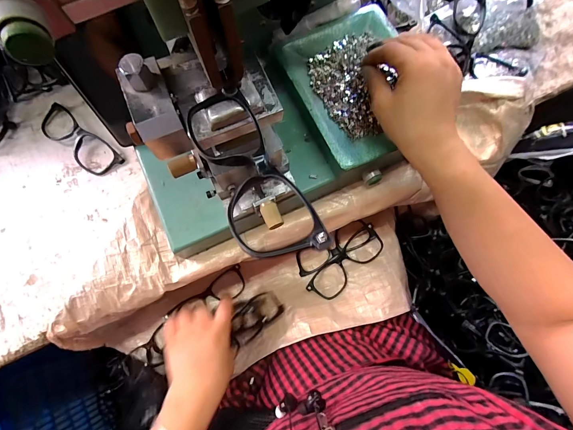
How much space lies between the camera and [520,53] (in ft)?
1.555

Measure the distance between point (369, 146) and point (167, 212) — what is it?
0.251 meters

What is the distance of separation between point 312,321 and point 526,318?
253 millimetres

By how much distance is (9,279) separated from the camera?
0.369 metres

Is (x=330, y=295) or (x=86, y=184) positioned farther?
(x=330, y=295)

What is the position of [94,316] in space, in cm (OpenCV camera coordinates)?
(-24.0, 12.6, 35.3)

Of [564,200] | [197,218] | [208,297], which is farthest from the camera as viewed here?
[564,200]

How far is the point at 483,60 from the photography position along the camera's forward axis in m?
0.453

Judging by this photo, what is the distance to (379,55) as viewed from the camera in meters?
0.309

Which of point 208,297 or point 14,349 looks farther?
point 208,297

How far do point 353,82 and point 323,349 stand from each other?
0.357m

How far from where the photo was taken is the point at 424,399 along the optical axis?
0.234 meters

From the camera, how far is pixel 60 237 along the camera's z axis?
0.382m

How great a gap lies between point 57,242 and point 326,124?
38.5cm

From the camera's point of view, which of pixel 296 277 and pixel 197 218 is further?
pixel 296 277

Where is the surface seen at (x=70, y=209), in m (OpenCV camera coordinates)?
(-0.299, -0.008, 0.392)

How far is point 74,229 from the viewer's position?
385 millimetres

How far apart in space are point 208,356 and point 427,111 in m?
0.354

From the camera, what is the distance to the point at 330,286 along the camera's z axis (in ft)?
1.587

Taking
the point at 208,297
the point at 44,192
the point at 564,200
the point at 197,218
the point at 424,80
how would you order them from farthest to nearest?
the point at 564,200 > the point at 208,297 > the point at 44,192 > the point at 197,218 > the point at 424,80

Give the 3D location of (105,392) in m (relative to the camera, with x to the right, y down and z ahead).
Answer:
(-0.625, 0.610, 0.978)

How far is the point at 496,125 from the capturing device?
42.0 centimetres

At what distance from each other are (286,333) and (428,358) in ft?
0.686
